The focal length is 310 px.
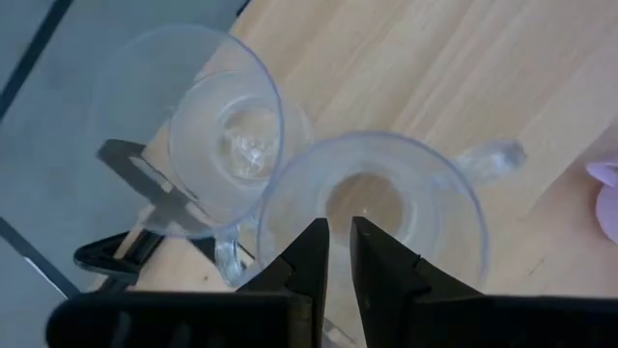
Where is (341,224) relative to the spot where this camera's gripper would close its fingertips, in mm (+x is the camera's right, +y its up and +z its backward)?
(6, -6, -56)

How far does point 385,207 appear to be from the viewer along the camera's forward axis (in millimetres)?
162

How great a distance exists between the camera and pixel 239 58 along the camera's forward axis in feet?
0.588

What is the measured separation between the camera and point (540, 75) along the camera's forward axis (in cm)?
15.8

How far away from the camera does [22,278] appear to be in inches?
53.74

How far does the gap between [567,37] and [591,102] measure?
1.39 inches

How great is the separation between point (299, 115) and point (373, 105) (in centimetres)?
4.1

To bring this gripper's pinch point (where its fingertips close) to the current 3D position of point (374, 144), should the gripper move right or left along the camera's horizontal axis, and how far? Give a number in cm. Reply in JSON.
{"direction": "right", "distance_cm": 2.2}

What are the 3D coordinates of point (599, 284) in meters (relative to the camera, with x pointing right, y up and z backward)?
(0.273, -0.102, -0.294)

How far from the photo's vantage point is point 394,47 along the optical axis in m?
0.169

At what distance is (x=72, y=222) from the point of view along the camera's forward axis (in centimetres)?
131.9

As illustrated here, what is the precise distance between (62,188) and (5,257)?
0.430 m

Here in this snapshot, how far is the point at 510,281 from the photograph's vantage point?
1.000 feet

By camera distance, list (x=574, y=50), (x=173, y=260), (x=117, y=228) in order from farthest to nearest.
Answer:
1. (x=117, y=228)
2. (x=173, y=260)
3. (x=574, y=50)

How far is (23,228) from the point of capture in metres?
1.360

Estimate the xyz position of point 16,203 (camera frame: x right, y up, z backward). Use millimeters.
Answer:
(-1293, -114, -1357)

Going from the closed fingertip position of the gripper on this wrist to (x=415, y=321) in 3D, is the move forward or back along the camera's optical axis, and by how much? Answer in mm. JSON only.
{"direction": "back", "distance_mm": 55}

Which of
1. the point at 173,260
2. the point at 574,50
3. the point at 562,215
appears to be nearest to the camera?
the point at 574,50

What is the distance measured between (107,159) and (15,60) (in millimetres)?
1674

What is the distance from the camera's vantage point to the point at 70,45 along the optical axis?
49.67 inches

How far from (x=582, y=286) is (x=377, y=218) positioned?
0.274 metres

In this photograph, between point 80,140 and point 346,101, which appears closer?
point 346,101

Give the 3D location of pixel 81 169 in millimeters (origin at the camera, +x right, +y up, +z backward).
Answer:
(-962, 33, -1294)

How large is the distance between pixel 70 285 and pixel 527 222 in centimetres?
168.3

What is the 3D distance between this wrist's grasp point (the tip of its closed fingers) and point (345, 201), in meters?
0.055

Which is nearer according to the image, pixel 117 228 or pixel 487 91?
pixel 487 91
